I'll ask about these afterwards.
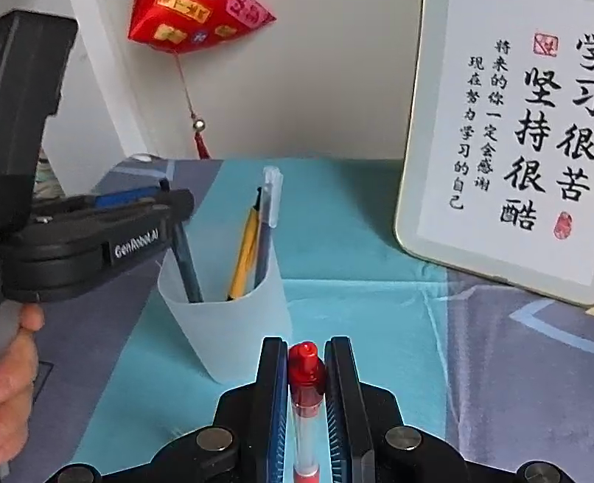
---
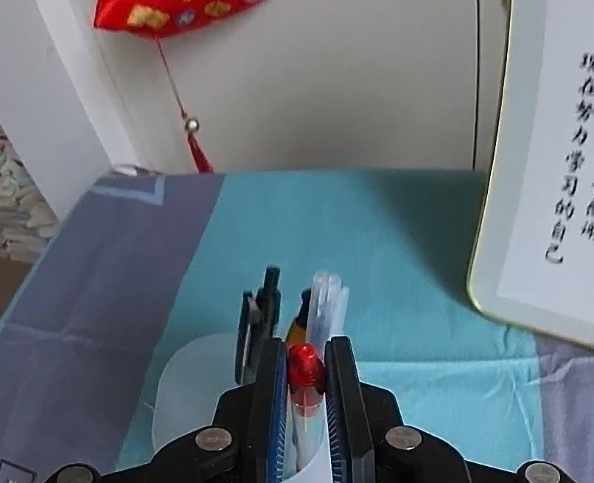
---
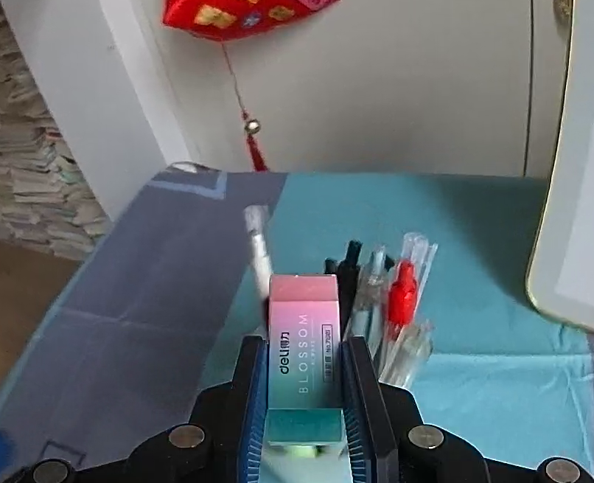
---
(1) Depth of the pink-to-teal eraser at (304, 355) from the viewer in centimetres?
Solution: 11.9 cm
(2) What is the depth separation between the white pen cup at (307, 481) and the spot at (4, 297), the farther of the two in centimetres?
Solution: 106.0 cm
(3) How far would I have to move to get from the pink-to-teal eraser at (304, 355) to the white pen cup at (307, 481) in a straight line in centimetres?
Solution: 10.8 cm
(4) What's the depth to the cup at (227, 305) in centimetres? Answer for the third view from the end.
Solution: 24.6 cm
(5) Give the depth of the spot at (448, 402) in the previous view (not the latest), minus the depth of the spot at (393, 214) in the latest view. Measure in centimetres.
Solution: -12.7 cm
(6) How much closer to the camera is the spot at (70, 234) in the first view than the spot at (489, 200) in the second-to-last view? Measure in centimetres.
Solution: 10.9 cm
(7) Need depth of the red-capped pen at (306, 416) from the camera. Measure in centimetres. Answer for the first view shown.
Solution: 12.5 cm
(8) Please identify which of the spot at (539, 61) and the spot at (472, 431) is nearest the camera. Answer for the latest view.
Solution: the spot at (472, 431)
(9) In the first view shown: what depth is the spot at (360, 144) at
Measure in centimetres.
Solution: 71.1 cm
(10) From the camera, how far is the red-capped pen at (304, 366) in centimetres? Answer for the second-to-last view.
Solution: 11.8 cm
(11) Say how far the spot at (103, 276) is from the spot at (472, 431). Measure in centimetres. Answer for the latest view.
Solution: 32.6 cm
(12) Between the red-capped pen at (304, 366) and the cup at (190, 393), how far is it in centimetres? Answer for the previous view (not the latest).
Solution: 8.6 cm
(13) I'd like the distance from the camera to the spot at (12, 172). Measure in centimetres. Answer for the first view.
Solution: 12.3 cm
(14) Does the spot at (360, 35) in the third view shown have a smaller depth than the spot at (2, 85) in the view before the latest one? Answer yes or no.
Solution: yes
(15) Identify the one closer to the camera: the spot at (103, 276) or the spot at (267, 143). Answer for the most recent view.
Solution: the spot at (103, 276)
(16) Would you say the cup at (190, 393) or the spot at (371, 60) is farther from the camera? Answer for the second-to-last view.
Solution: the spot at (371, 60)
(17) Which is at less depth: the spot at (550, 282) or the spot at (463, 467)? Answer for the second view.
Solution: the spot at (463, 467)
